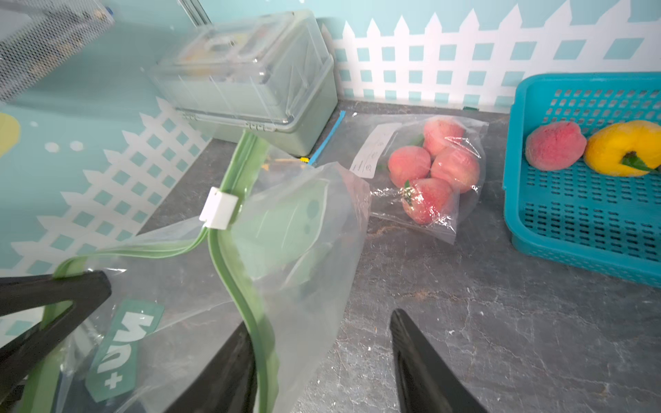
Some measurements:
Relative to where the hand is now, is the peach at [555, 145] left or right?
right
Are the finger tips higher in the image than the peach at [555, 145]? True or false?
false
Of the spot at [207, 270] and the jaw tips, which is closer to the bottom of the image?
the jaw tips
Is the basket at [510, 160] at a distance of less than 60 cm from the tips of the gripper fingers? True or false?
true
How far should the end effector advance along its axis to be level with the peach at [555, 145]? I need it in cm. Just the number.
27.3
